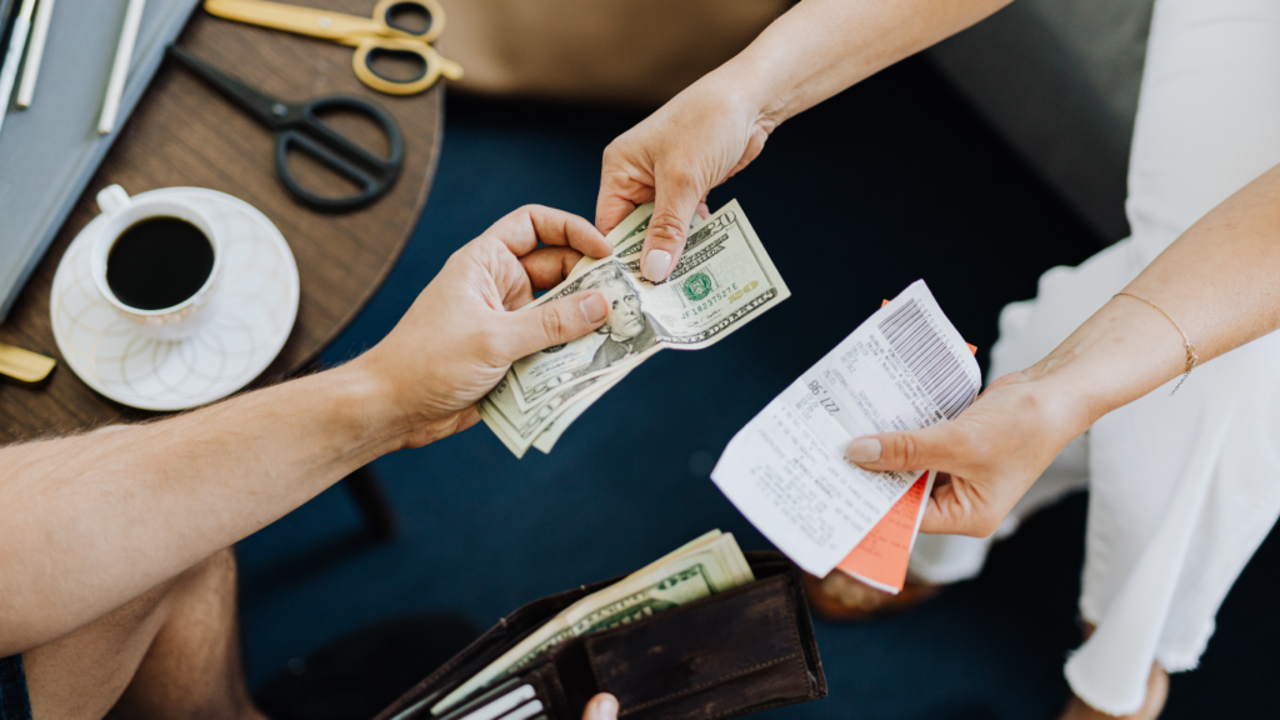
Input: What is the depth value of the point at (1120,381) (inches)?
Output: 19.6 in.
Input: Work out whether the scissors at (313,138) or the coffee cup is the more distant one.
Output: The scissors.
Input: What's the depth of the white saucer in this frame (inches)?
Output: 20.4 in.
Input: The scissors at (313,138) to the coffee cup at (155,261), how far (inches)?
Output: 5.3 in.
